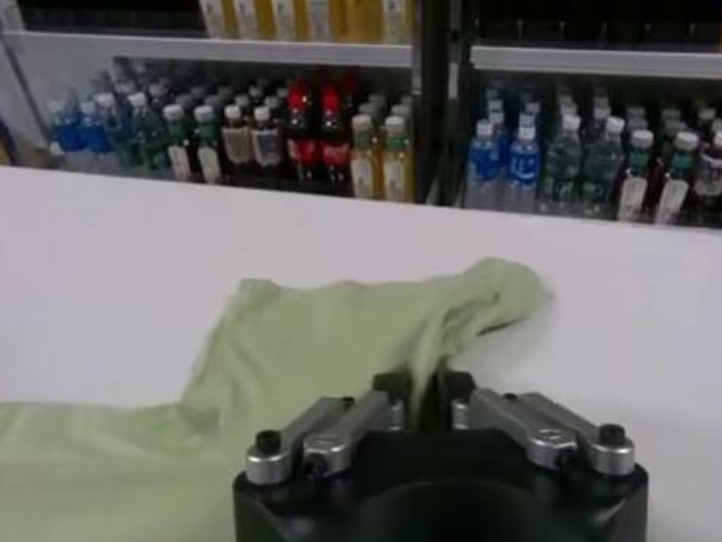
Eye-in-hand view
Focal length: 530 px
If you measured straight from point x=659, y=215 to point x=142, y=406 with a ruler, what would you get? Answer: about 1033 mm
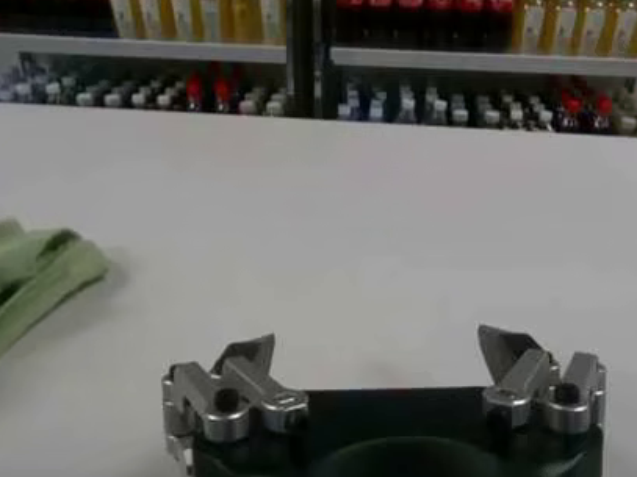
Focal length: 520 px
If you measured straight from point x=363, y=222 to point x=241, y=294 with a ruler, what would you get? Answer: about 122 mm
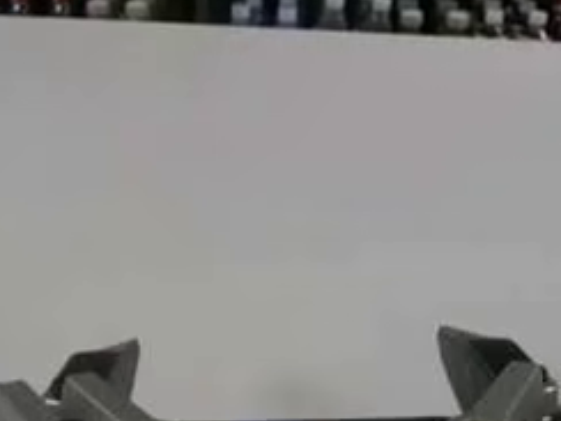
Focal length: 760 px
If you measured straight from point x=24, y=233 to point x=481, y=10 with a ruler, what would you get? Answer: about 1164 mm
